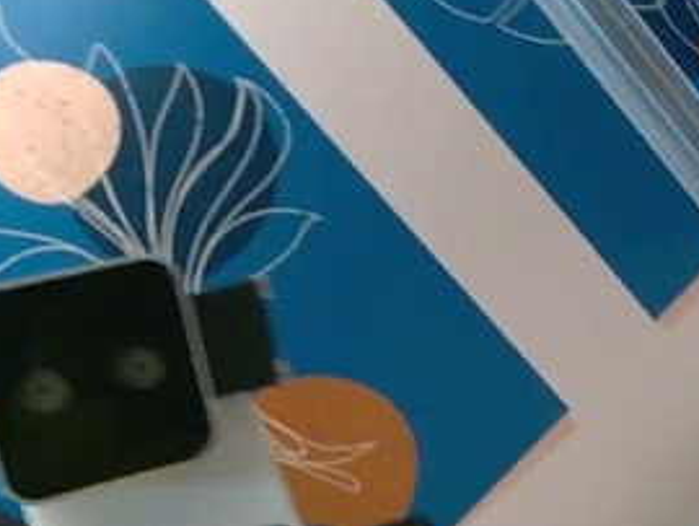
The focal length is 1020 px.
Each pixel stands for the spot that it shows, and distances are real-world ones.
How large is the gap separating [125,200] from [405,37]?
254 millimetres

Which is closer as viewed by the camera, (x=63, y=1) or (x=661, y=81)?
(x=63, y=1)

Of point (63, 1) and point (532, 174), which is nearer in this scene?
point (63, 1)

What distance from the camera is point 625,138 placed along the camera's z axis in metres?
0.861

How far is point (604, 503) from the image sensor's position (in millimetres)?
830

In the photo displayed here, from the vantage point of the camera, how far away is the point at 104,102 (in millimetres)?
782

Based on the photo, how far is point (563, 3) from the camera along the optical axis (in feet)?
2.768

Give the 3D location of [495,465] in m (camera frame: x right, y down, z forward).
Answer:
(0.120, 0.165, 0.813)

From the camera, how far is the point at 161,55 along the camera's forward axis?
79.4 centimetres

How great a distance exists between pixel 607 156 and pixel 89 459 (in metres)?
0.725

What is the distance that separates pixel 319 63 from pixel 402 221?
13.7 centimetres

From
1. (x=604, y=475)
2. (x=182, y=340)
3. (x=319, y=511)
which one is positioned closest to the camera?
(x=182, y=340)

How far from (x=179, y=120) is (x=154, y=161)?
37 mm

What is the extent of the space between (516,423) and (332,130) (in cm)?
27.6

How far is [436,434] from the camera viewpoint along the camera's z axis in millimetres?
806

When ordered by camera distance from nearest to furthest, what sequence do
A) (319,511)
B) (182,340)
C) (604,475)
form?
(182,340) < (319,511) < (604,475)

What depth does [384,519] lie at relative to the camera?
79.0 cm

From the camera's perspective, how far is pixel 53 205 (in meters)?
0.768

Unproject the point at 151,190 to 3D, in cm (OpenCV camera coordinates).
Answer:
(-14.6, -5.2, 78.3)

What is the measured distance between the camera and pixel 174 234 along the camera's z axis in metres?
0.783

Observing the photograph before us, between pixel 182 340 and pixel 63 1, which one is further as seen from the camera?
pixel 63 1

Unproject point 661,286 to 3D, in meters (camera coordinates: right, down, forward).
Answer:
(0.268, 0.020, 0.857)

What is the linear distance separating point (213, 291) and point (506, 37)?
26.86 inches
